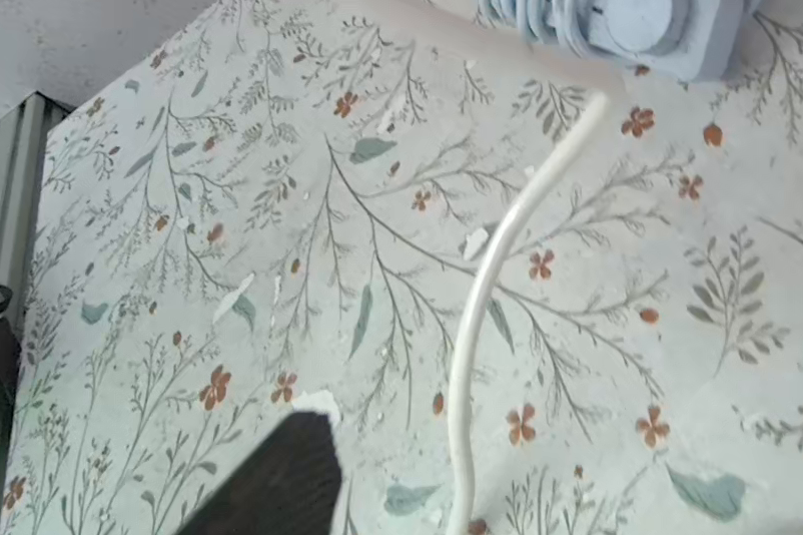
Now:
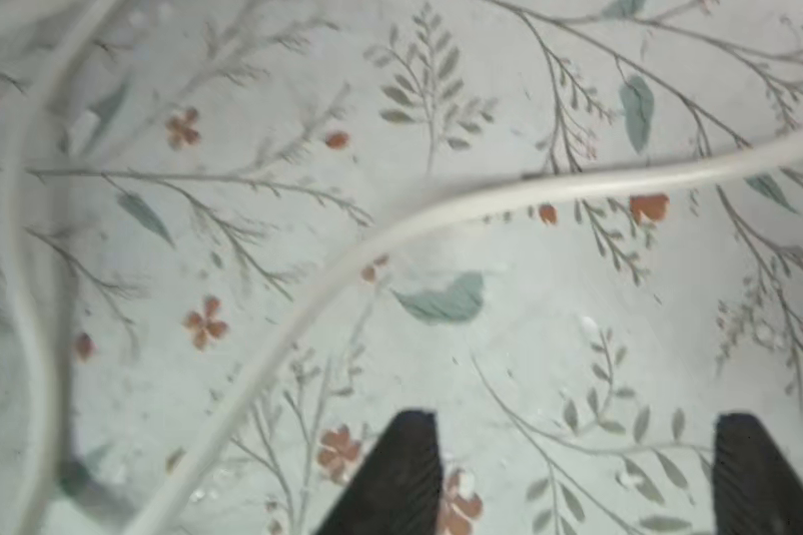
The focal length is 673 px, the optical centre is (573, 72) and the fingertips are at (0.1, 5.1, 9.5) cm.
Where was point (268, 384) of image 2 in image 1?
[553, 496]
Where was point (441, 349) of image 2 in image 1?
out of view
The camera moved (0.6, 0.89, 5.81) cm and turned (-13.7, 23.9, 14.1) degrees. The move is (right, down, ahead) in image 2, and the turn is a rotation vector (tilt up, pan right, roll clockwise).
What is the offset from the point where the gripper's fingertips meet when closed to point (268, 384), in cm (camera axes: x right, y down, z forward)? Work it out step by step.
Match in image 1: (553, 496)
Lens distortion: small, but non-square pixels can throw off triangulation
Depth ~ 20.3 cm
Right of the camera ~ -9.2 cm
Down from the camera ~ 8.8 cm
From the fingertips = (right, down, depth) - fingertips = (-9.2, 8.8, 20.3) - (0.1, 5.1, 9.5) = (-9.3, 3.7, 10.8) cm
Between the fingers? no
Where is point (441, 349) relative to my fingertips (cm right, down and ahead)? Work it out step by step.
Match in image 1: out of view, so can't triangulate
Depth ~ 19.8 cm
Right of the camera ~ -3.9 cm
Down from the camera ~ 7.6 cm
From the fingertips = (right, down, depth) - fingertips = (-3.9, 7.6, 19.8) - (0.1, 5.1, 9.5) = (-4.0, 2.5, 10.3) cm
Between the fingers? no
